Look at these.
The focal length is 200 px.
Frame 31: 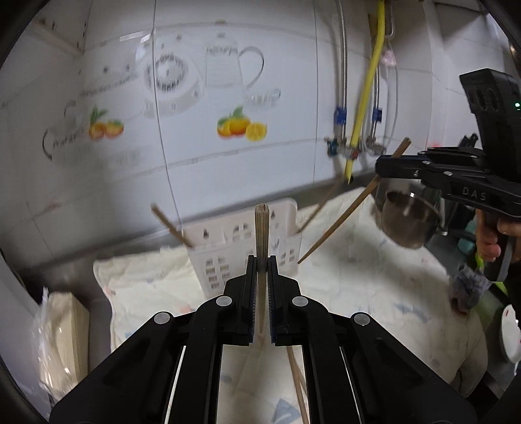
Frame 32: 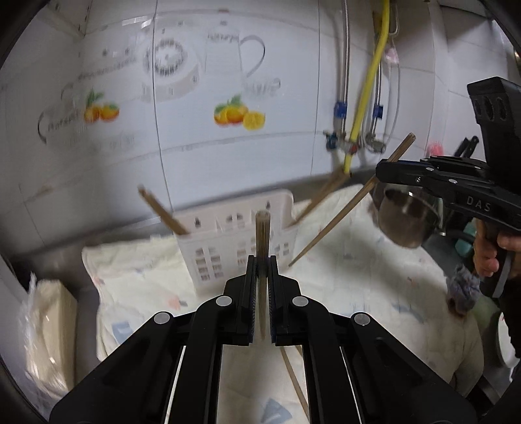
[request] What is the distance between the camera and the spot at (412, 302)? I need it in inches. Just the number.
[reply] 11.1
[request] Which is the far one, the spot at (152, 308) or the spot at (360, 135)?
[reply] spot at (360, 135)
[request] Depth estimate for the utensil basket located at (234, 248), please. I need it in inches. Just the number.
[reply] 11.1
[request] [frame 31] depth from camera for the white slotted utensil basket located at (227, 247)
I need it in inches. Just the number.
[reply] 10.7
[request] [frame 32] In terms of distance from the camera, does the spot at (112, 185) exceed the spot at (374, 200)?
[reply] nope
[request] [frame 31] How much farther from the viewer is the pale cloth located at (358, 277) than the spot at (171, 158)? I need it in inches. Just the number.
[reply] 2.2
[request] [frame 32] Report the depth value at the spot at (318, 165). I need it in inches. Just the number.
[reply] 19.0
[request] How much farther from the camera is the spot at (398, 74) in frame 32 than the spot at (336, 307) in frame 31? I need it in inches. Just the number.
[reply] 2.9
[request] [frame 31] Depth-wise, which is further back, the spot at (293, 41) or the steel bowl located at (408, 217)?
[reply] steel bowl located at (408, 217)
